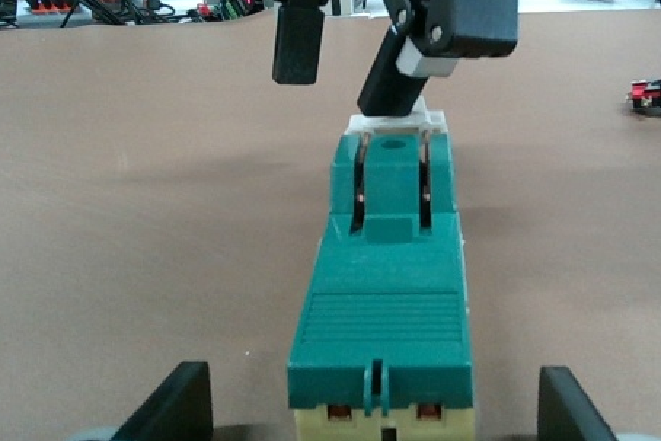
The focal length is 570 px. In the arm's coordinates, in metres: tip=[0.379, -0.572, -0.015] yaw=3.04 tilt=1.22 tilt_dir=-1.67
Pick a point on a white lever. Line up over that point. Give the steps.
White lever: pixel (402, 122)
Going straight down, the gripper lands at: (375, 397)
Error right in the picture: about 0.010 m
Error up in the picture: about 0.089 m
Picture right, in the arm's axes = (cos(yaw), sin(yaw)) = (cos(3.04), sin(3.04)) = (-0.995, 0.101)
Picture up, in the arm's axes = (-sin(yaw), cos(yaw)) = (-0.101, -0.995)
Move = error right * picture right + error up * picture up = 0.010 * (-0.995, 0.101) + 0.089 * (-0.101, -0.995) = (-0.019, -0.088) m
Target = tip + move = (0.379, -0.572) + (-0.019, -0.088) = (0.360, -0.660) m
Distance to move = sqrt((-0.019)^2 + (-0.088)^2) = 0.090 m
Lined up before moving (within 0.02 m)? 0.090 >= 0.02, so no
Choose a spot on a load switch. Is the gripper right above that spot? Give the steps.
Load switch: pixel (385, 323)
Going straight down, the gripper lands at: (375, 397)
Error right in the picture: about 0.005 m
Error up in the picture: about -0.013 m (measured in the arm's xy plane; from this camera angle, the point appears above the landing spot)
Picture right, in the arm's axes = (cos(yaw), sin(yaw)) = (cos(3.04), sin(3.04)) = (-0.995, 0.101)
Picture up, in the arm's axes = (-sin(yaw), cos(yaw)) = (-0.101, -0.995)
Move = error right * picture right + error up * picture up = 0.005 * (-0.995, 0.101) + (-0.013) * (-0.101, -0.995) = (-0.004, 0.013) m
Target = tip + move = (0.379, -0.572) + (-0.004, 0.013) = (0.375, -0.559) m
Distance to move = sqrt((-0.004)^2 + 0.013^2) = 0.014 m
Lined up (within 0.02 m)? 0.014 < 0.02, so yes
